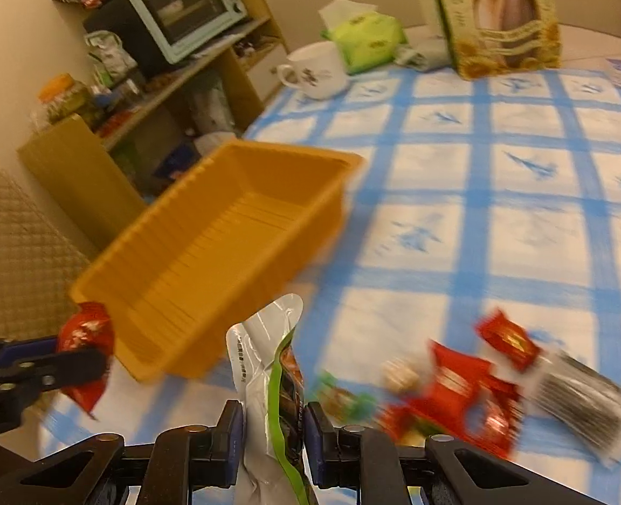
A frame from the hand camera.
<question>Now find how far the spot at pixel (506,89) is from the table at (544,244).</question>
<answer>Around 0.312 meters</answer>
<question>How far is the spot at pixel (496,11) to the spot at pixel (210,463)?</question>
<answer>Around 0.629 meters</answer>
<question>Measure how much further back the table at (544,244) is relative to the spot at pixel (79,394).</question>
<answer>Around 0.120 meters</answer>
<question>For this image, determine the depth of the spot at pixel (496,11).</question>
<answer>Around 0.463 meters</answer>
